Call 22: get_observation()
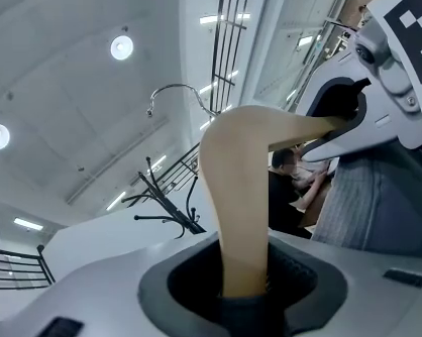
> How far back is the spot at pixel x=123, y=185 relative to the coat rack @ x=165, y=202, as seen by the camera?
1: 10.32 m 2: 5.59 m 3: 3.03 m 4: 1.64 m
2: 5.59 m
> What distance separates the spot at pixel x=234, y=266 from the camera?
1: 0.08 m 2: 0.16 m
1: 0.08 m
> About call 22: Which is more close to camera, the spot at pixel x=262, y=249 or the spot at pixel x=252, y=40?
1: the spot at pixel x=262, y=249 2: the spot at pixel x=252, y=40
1: the spot at pixel x=262, y=249
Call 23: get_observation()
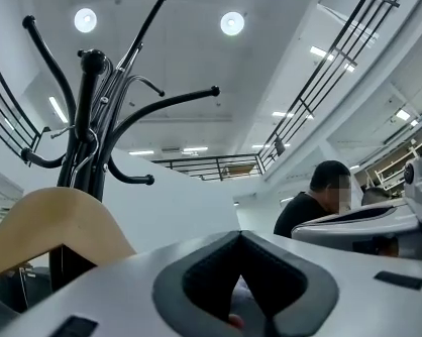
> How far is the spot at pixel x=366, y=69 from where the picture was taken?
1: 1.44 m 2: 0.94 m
1: 1.44 m
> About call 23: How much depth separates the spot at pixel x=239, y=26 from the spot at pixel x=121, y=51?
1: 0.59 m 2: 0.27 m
1: 0.59 m
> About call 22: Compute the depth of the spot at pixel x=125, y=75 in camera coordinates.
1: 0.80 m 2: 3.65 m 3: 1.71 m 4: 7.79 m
2: 3.65 m
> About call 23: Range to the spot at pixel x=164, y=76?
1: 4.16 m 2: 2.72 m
1: 4.16 m
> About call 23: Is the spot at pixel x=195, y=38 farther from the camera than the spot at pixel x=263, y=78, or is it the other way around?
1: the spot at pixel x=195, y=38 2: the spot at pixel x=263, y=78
2: the spot at pixel x=263, y=78
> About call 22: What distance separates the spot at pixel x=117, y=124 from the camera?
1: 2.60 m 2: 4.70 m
2: 4.70 m
